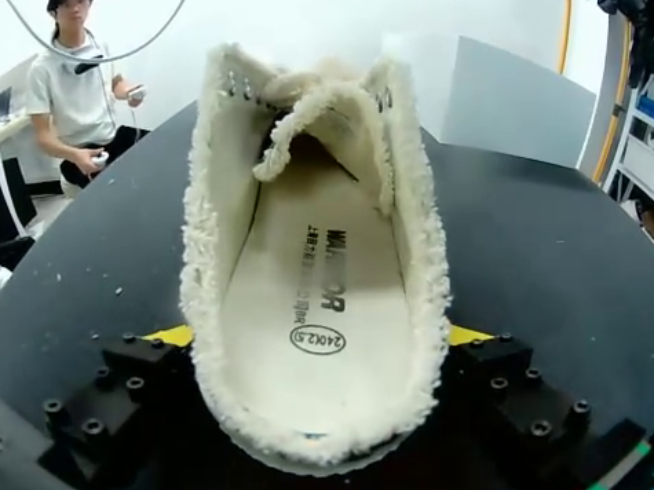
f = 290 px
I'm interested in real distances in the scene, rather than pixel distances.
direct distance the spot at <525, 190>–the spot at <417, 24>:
133.2 centimetres
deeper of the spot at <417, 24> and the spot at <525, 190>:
the spot at <417, 24>
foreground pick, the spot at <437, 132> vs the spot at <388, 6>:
the spot at <437, 132>
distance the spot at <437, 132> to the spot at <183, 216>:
31.0 centimetres
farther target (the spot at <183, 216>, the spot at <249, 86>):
the spot at <183, 216>
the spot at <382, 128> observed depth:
10.5 centimetres
